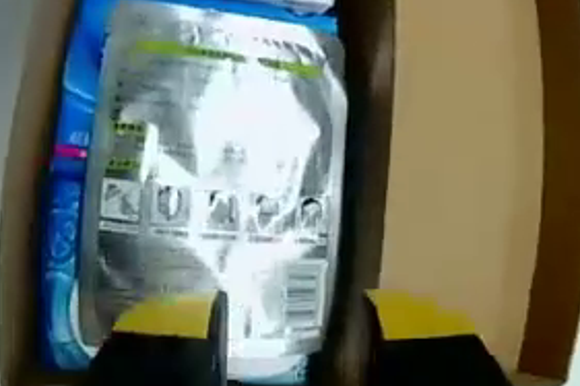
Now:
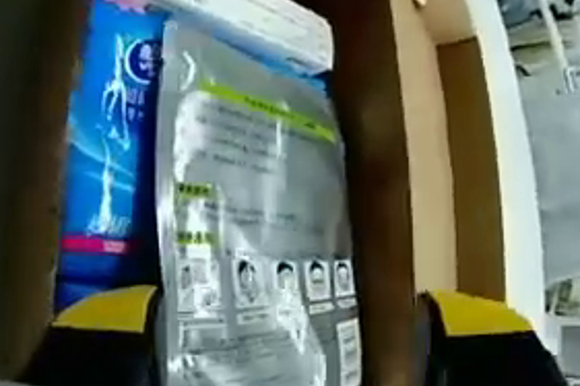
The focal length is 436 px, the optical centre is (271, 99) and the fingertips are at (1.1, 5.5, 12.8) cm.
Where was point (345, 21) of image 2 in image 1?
out of view
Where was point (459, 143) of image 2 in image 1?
[554, 84]
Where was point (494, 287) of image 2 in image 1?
out of view
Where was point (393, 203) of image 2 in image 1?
[383, 142]
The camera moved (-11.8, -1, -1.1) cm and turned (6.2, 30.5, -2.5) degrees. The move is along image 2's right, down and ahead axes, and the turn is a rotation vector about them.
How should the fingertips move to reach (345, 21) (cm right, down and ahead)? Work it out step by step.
Same point in image 1: out of view, so can't triangulate
Depth ≈ 25.5 cm
Right of the camera ≈ 4.4 cm
Down from the camera ≈ -4.7 cm
From the fingertips = (right, down, depth) − fingertips = (4.4, -4.7, 25.5) − (1.1, 5.5, 12.8) = (3.3, -10.2, 12.7) cm
Between the fingers? no
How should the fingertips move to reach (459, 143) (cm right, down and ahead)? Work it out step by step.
Same point in image 1: (554, 84)
Lens distortion: too large to triangulate
Depth ≈ 34.2 cm
Right of the camera ≈ 15.8 cm
Down from the camera ≈ 3.7 cm
From the fingertips = (right, down, depth) − fingertips = (15.8, 3.7, 34.2) − (1.1, 5.5, 12.8) = (14.7, -1.8, 21.4) cm
Between the fingers? no
